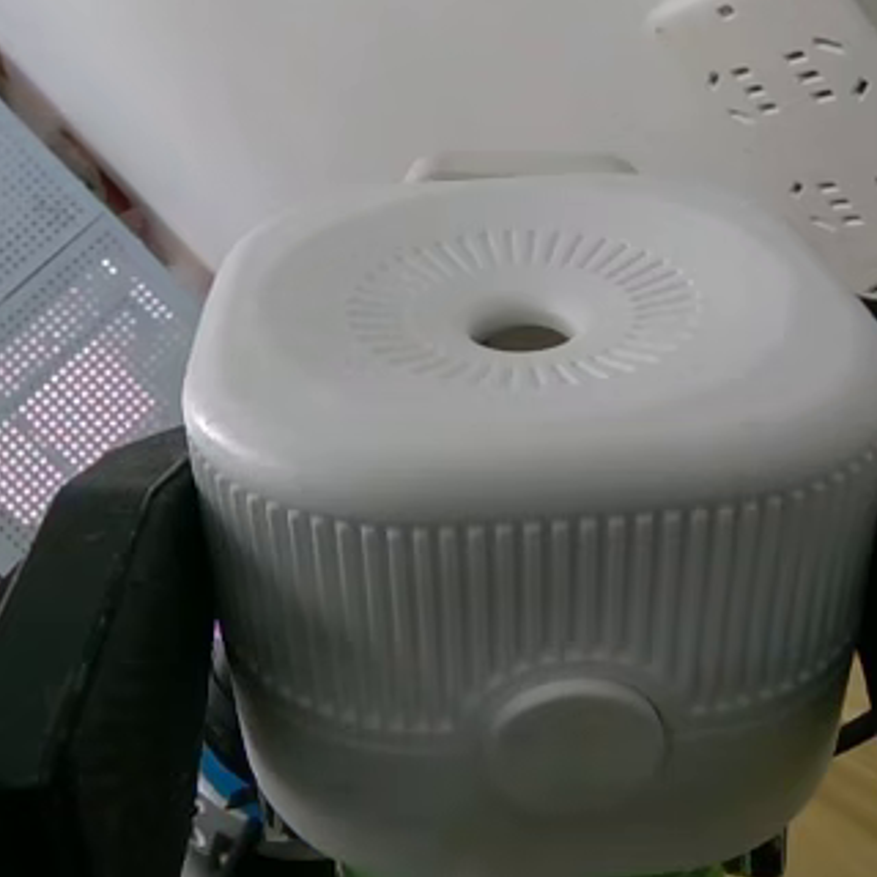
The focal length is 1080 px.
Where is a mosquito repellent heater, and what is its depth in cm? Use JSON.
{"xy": [544, 502], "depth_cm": 7.1}
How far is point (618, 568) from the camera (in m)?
0.073
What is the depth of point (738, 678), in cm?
7.9
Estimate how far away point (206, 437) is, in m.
0.077
